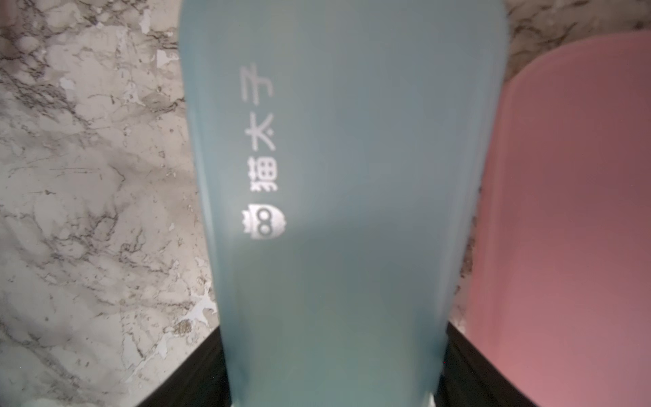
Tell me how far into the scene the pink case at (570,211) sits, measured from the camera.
3.7 in.
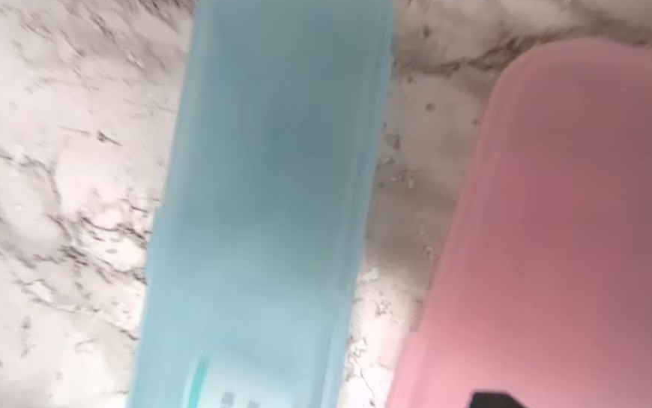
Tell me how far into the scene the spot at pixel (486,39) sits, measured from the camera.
7.3 in.
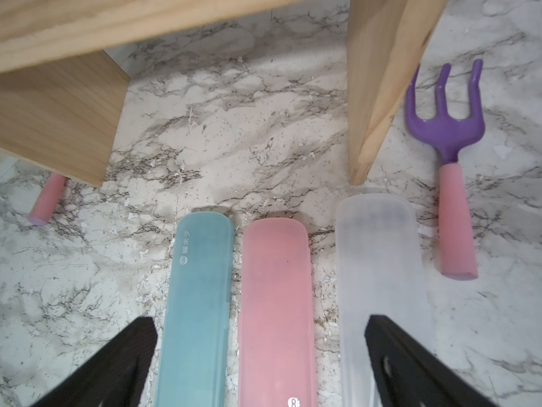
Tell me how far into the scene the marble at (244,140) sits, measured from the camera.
12.4 in.
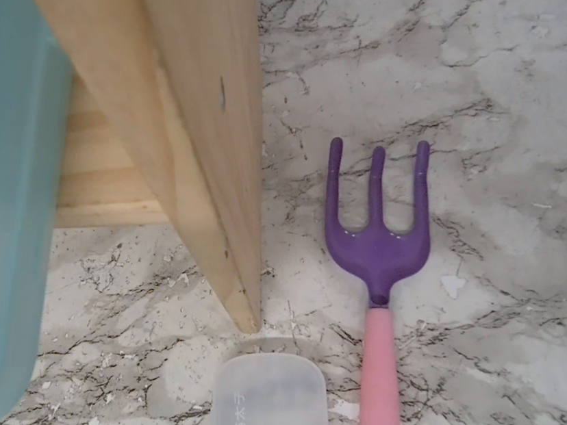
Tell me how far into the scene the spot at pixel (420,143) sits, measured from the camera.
14.1 in.
